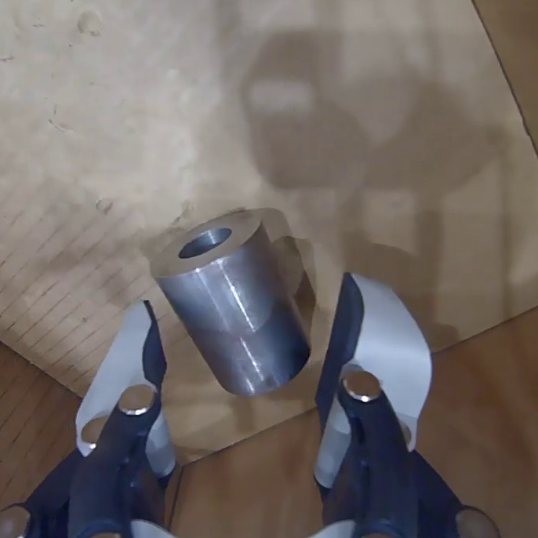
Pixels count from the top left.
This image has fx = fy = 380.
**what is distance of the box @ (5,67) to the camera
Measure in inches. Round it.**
About 4 inches from the camera.

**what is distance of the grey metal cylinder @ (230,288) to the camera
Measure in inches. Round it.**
About 4 inches from the camera.

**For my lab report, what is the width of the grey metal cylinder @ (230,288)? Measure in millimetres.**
I'd say 32 millimetres.

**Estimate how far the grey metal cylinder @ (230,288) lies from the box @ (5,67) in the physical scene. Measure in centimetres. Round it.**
Looks like 10 centimetres.

